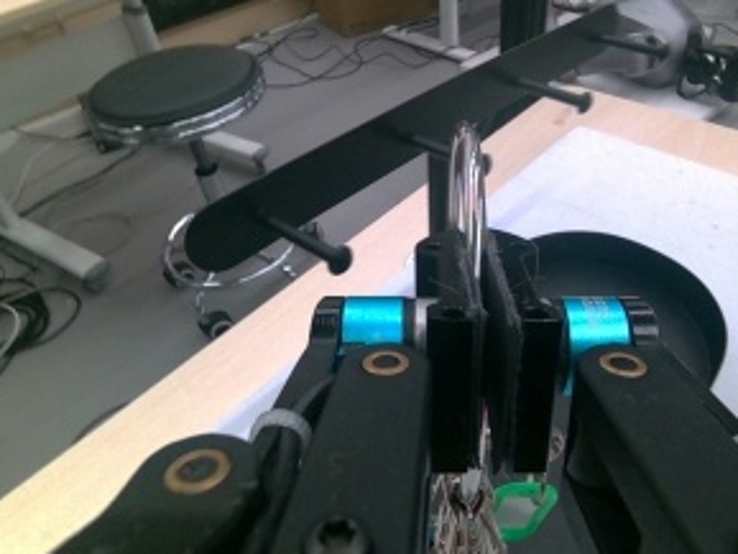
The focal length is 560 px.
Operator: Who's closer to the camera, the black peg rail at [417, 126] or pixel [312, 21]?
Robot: the black peg rail at [417, 126]
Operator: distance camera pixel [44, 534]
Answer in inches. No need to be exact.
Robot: about 13 in
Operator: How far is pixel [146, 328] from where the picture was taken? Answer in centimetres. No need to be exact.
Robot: about 131 cm
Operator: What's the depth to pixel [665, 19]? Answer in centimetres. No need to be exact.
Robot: about 164 cm
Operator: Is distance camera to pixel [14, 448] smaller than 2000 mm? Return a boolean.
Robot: true
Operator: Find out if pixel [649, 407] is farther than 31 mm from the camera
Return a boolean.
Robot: true
